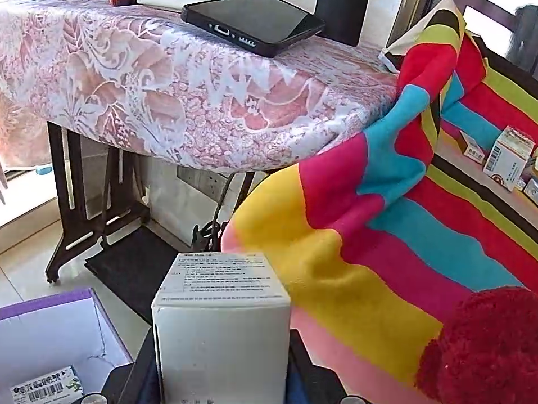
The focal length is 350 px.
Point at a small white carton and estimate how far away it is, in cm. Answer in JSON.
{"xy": [219, 308], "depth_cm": 9.3}
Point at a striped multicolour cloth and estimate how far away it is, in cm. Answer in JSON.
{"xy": [378, 234], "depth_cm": 19.0}
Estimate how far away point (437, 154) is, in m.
0.323
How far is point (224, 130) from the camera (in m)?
0.232
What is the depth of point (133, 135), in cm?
29.0
